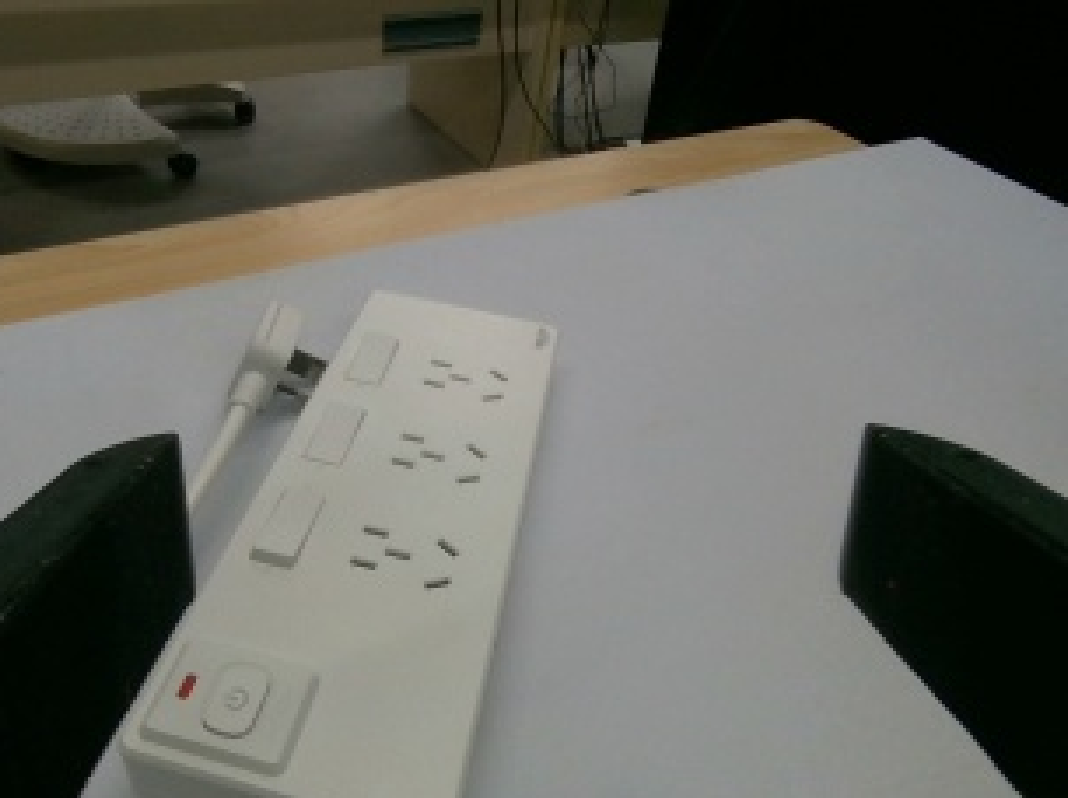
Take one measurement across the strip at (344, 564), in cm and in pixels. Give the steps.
Physical span ≈ 8.6 cm
Edges: (227, 539), (501, 598)
Span in pixels = sqrt((501 - 227)^2 + (598 - 539)^2) = 280 px
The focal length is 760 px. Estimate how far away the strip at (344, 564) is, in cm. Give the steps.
Depth = focal length * physical span / span in pixels = 760 * 8.6 / 280 = 23.3 cm
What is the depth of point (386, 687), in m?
0.204
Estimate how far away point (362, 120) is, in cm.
199.2
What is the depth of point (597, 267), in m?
0.413
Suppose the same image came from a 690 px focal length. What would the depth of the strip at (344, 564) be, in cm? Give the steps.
Depth = focal length * physical span / span in pixels = 690 * 8.6 / 280 = 21.2 cm
